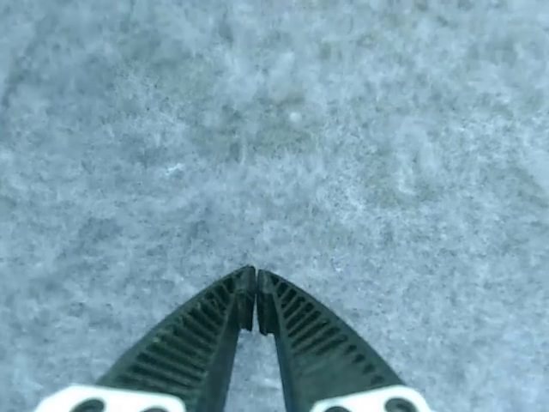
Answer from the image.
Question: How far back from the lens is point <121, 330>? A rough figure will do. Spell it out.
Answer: Five inches

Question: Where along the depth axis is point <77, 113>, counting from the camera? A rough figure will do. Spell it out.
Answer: Six inches

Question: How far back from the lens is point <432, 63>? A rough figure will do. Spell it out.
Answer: Six inches

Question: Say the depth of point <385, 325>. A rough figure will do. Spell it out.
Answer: Five inches

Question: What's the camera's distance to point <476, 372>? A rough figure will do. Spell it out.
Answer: Five inches

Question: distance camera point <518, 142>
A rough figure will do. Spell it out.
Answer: Five inches

